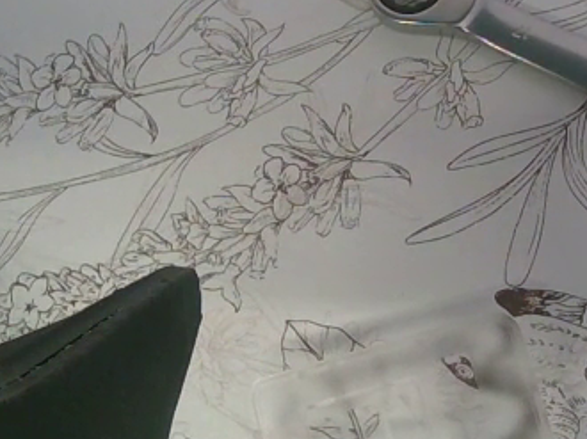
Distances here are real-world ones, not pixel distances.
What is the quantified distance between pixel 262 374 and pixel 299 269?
0.124 ft

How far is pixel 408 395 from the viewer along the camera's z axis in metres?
0.229

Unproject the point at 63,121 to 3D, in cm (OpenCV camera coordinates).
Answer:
(-8.7, -3.8, 28.3)

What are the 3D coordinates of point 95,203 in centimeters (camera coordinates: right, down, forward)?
(-7.2, -0.6, 27.3)

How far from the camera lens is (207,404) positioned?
9.77 inches

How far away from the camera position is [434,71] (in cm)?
24.4

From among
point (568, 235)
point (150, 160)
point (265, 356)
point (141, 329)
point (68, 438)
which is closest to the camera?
point (68, 438)

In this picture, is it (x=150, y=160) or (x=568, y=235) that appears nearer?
(x=568, y=235)

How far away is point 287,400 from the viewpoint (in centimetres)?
24.0

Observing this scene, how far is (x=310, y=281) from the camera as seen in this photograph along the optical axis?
245mm

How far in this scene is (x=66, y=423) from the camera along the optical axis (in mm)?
99

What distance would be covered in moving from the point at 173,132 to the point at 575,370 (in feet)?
0.544

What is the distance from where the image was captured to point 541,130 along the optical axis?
230 millimetres

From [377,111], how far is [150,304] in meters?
0.143

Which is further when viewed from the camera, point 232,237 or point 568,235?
point 232,237

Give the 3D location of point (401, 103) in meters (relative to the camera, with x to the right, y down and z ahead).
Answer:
(0.038, -0.041, 0.246)

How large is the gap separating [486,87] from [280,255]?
9.3cm

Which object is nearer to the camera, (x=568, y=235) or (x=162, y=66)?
(x=568, y=235)

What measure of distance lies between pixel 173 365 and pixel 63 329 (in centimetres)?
3.3

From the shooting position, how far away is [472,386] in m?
0.223

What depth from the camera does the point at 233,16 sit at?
270 mm

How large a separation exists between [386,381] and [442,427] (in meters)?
0.023

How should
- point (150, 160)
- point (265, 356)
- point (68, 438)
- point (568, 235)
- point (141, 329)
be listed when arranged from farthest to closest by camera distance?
point (150, 160)
point (265, 356)
point (568, 235)
point (141, 329)
point (68, 438)
